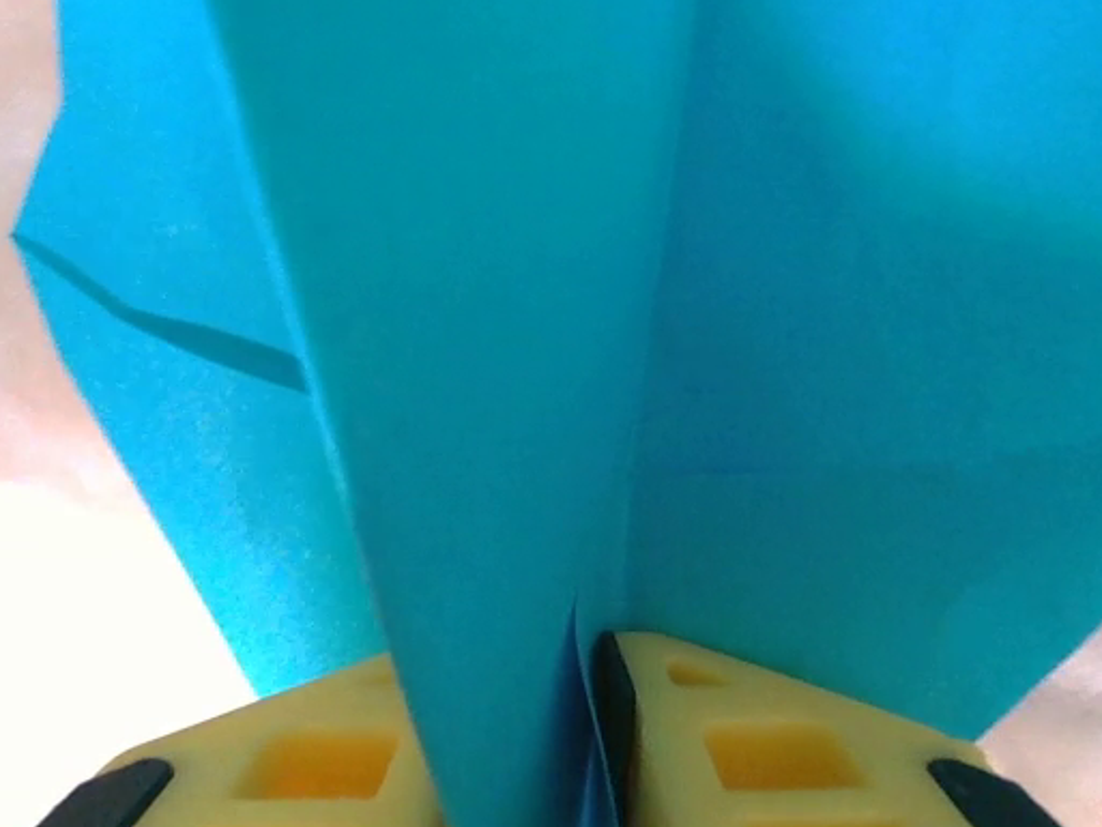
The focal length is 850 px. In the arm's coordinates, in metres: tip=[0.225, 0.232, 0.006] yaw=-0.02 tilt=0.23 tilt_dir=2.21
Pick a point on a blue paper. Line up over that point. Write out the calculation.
Blue paper: pixel (701, 258)
Spot straight below the gripper: (551, 672)
Gap right in the picture ≈ 0.014 m
Gap up in the picture ≈ 0.046 m
Picture right, in the arm's axes = (cos(yaw), sin(yaw)) = (cos(-0.02), sin(-0.02)) = (1.000, -0.020)
Picture up, in the arm's axes = (-sin(yaw), cos(yaw)) = (0.020, 1.000)
Move = gap right × picture right + gap up × picture up = 0.014 × (1.000, -0.020) + 0.046 × (0.020, 1.000) = (0.015, 0.046) m
Target = tip + move = (0.225, 0.232) + (0.015, 0.046) = (0.240, 0.278) m
Length of the move = √(0.015² + 0.046²) = 0.048 m
Lined up before moving (within 0.02 m)? 0.048 ≥ 0.02, so no
